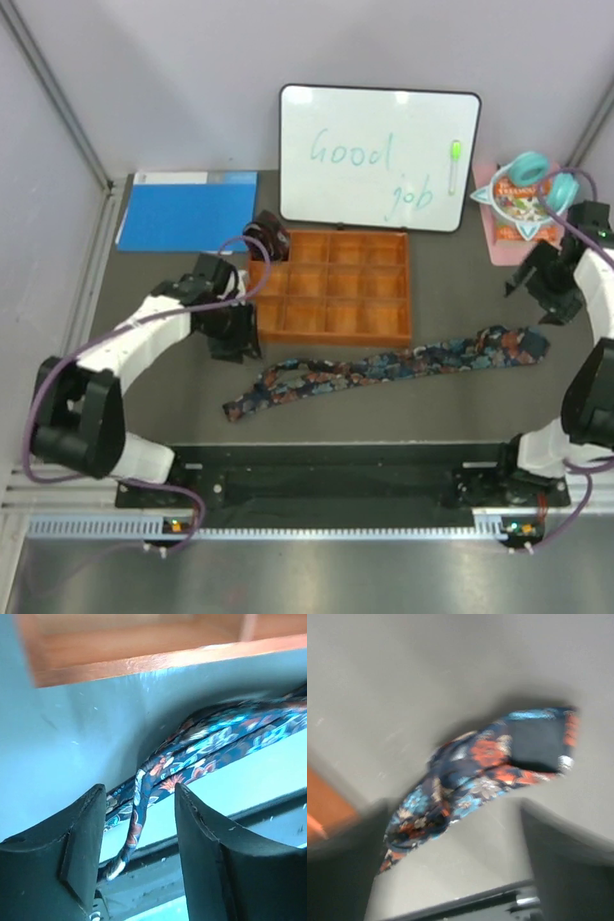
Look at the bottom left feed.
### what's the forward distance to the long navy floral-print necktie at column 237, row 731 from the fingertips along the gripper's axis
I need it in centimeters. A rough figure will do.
approximately 7 cm

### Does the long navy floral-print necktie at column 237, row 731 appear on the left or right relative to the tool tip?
right

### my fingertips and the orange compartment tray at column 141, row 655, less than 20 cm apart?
yes

